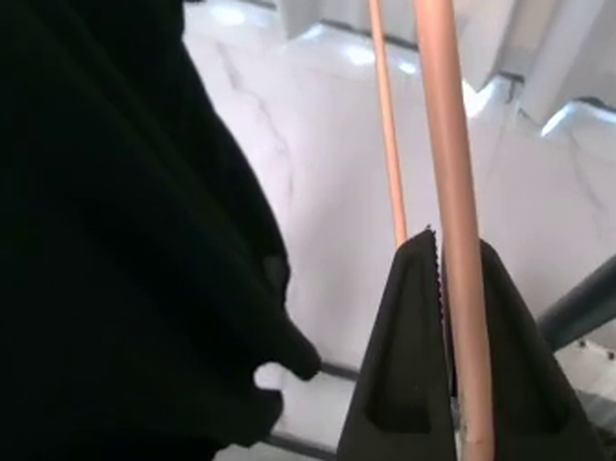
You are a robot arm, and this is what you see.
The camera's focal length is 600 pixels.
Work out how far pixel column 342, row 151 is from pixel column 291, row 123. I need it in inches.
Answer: ~4.8 inches
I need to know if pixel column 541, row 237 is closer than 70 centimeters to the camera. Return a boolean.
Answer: false
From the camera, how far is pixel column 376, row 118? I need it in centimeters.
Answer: ~123.2 centimeters
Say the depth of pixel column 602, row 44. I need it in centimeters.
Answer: ~100.3 centimeters
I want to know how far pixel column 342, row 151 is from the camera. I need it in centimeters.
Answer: ~121.3 centimeters
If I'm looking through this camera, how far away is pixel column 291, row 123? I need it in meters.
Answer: ~1.246 meters
